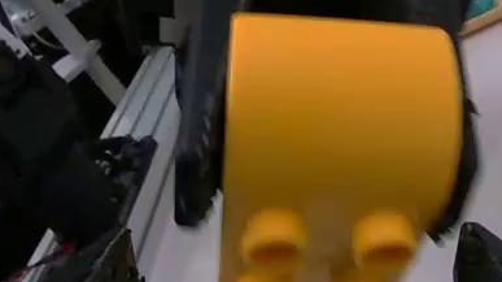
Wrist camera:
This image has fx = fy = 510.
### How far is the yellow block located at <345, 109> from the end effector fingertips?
Close to 4.0 cm.

